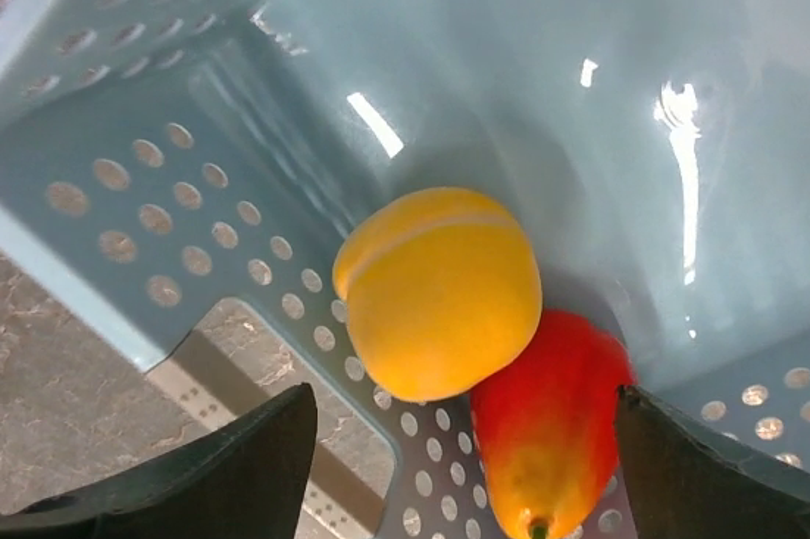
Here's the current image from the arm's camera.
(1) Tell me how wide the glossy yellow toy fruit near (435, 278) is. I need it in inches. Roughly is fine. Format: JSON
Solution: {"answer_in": 2}
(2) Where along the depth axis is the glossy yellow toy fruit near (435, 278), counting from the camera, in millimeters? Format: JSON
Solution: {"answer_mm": 153}
